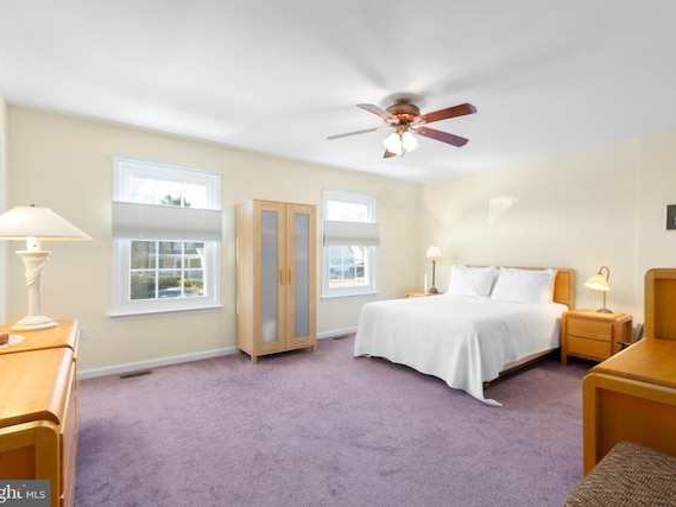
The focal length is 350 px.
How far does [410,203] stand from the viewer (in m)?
6.00

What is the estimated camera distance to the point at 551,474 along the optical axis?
192cm

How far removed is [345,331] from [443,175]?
9.21 ft

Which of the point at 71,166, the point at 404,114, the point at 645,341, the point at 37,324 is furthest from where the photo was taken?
the point at 71,166

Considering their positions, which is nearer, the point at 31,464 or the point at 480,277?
the point at 31,464

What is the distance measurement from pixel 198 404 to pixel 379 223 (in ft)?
11.8

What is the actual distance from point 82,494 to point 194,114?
2832 millimetres

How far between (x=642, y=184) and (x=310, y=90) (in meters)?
3.56

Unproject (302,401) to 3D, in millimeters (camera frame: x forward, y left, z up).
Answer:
(2889, 287, -1206)

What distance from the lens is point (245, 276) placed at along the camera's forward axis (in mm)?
4021

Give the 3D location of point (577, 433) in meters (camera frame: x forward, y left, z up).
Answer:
(2.32, -1.60, -1.20)

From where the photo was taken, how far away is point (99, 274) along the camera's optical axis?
3.47 meters

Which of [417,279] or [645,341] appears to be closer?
[645,341]

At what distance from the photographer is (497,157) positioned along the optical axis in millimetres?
4403

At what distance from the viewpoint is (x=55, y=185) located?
3271mm

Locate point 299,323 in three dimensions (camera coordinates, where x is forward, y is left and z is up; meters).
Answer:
(4.21, 0.45, -0.83)

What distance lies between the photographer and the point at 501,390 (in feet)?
10.1

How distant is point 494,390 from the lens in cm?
309

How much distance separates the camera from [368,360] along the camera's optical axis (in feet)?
12.9

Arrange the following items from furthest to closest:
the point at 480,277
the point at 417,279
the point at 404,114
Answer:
the point at 417,279
the point at 480,277
the point at 404,114

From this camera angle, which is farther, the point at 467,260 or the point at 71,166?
the point at 467,260

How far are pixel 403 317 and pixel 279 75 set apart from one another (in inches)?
96.4

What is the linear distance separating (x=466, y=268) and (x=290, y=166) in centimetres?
278
